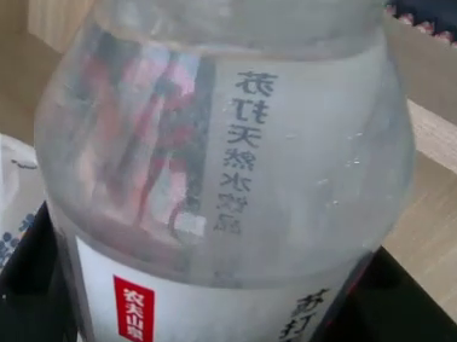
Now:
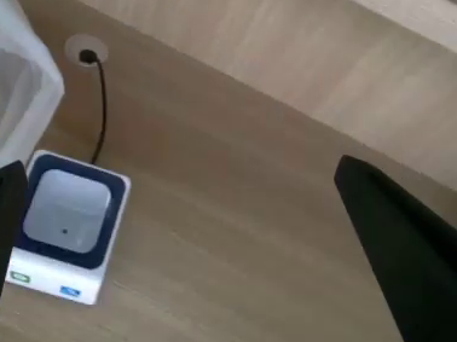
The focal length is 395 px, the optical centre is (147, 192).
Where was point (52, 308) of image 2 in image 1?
out of view
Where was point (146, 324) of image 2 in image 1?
out of view
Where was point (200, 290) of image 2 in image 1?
out of view
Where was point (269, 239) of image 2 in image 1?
out of view
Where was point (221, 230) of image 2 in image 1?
out of view
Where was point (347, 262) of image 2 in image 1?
out of view
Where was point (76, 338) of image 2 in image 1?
out of view
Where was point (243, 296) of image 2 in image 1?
out of view
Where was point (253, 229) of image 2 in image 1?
out of view
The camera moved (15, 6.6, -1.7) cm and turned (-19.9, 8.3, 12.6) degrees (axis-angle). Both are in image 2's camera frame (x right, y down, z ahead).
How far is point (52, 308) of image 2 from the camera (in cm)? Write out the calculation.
Match in image 1: out of view, so can't triangulate
Estimated depth ≈ 37.7 cm
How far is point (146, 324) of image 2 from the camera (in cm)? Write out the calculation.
Match in image 1: out of view, so can't triangulate
Estimated depth ≈ 39.7 cm
